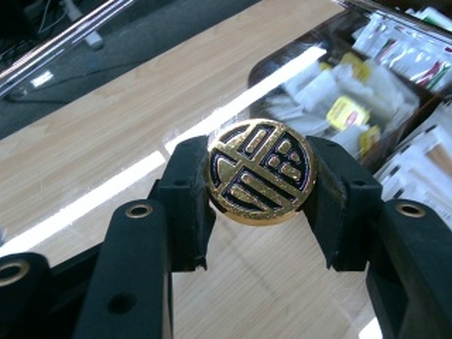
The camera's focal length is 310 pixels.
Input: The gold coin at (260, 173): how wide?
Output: About 3.3 cm.
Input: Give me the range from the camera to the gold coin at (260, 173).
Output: About 9.4 cm.
